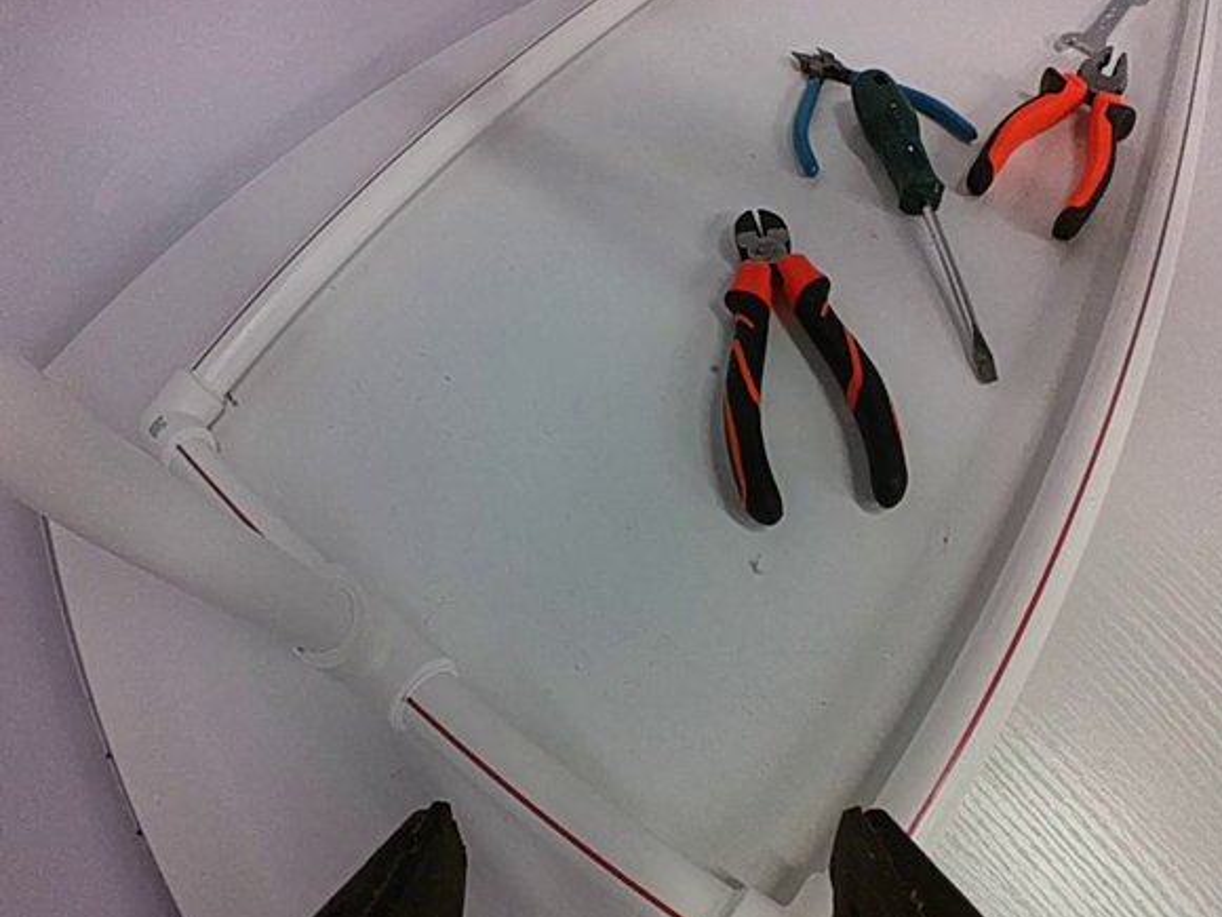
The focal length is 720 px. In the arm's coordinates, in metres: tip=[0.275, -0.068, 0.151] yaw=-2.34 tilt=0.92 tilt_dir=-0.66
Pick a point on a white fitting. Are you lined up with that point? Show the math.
White fitting: at (68, 466)
Where the gripper would land if it went straight down: (720, 835)
Error right in the picture ≈ -0.123 m
Error up in the picture ≈ 0.062 m
Picture right, in the arm's axes = (cos(yaw), sin(yaw)) = (cos(-2.34), sin(-2.34)) = (-0.696, -0.718)
Picture up, in the arm's axes = (-sin(yaw), cos(yaw)) = (0.718, -0.696)
Move = error right * picture right + error up * picture up = -0.123 * (-0.696, -0.718) + 0.062 * (0.718, -0.696) = (0.130, 0.045) m
Goal = tip + move = (0.275, -0.068) + (0.130, 0.045) = (0.405, -0.023) m
Length of the move = sqrt(0.130^2 + 0.045^2) = 0.138 m
Lined up (within 0.02 m)? 0.138 >= 0.02, so no
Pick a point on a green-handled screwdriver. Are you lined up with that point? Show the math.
Green-handled screwdriver: at (881, 108)
Where the gripper would land if it went straight down: (720, 835)
Error right in the picture ≈ 0.104 m
Error up in the picture ≈ 0.333 m
Picture right, in the arm's axes = (cos(yaw), sin(yaw)) = (cos(-2.34), sin(-2.34)) = (-0.696, -0.718)
Picture up, in the arm's axes = (-sin(yaw), cos(yaw)) = (0.718, -0.696)
Move = error right * picture right + error up * picture up = 0.104 * (-0.696, -0.718) + 0.333 * (0.718, -0.696) = (0.167, -0.306) m
Goal = tip + move = (0.275, -0.068) + (0.167, -0.306) = (0.442, -0.374) m
Length of the move = sqrt(0.167^2 + (-0.306)^2) = 0.349 m
Lined up (within 0.02 m)? 0.349 >= 0.02, so no
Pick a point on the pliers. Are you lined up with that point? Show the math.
Pliers: at (770, 266)
Where the gripper would land if it went straight down: (720, 835)
Error right in the picture ≈ 0.033 m
Error up in the picture ≈ 0.231 m
Picture right, in the arm's axes = (cos(yaw), sin(yaw)) = (cos(-2.34), sin(-2.34)) = (-0.696, -0.718)
Picture up, in the arm's axes = (-sin(yaw), cos(yaw)) = (0.718, -0.696)
Move = error right * picture right + error up * picture up = 0.033 * (-0.696, -0.718) + 0.231 * (0.718, -0.696) = (0.143, -0.184) m
Goal = tip + move = (0.275, -0.068) + (0.143, -0.184) = (0.418, -0.252) m
Length of the move = sqrt(0.143^2 + (-0.184)^2) = 0.233 m
Lined up (within 0.02 m)? 0.233 >= 0.02, so no
